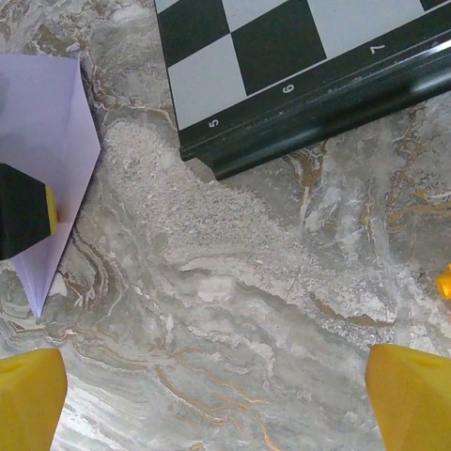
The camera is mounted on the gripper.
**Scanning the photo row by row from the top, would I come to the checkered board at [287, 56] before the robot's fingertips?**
Yes.

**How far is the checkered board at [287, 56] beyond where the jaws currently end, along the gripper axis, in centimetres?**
12.0 centimetres.

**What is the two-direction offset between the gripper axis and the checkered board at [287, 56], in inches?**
Right: 1.4 inches, up: 2.8 inches.

